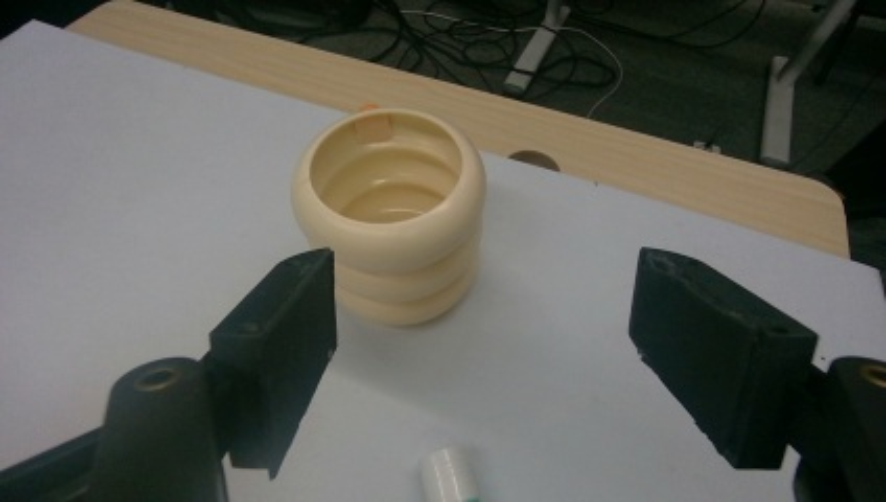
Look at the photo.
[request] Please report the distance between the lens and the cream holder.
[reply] Looking through the camera, the cream holder is about 28.2 cm away.
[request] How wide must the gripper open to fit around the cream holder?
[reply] The real-world width of the cream holder is close to 9.2 cm.
